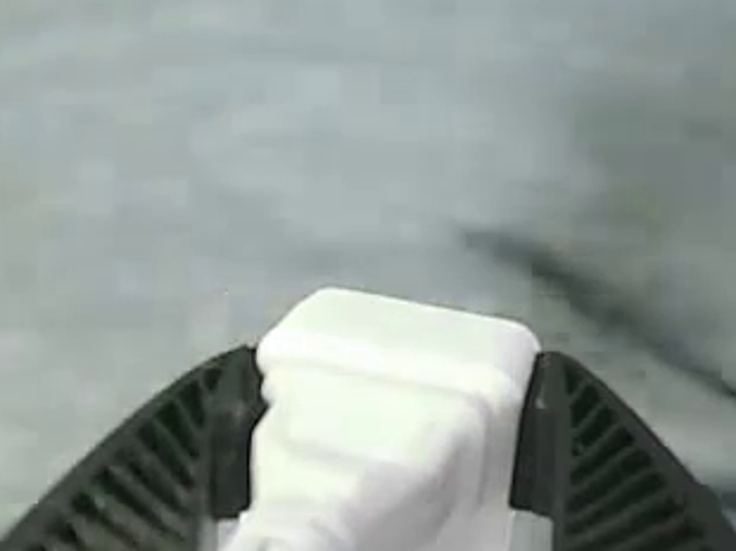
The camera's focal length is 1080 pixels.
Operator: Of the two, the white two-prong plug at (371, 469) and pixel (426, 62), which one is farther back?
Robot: pixel (426, 62)
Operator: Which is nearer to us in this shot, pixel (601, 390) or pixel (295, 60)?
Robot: pixel (601, 390)
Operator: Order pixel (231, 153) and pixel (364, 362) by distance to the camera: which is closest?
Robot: pixel (364, 362)
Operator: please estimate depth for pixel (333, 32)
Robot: 20.9 cm
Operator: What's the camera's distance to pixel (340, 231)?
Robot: 21.2 cm
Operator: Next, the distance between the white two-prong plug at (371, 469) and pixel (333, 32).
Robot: 11.7 cm
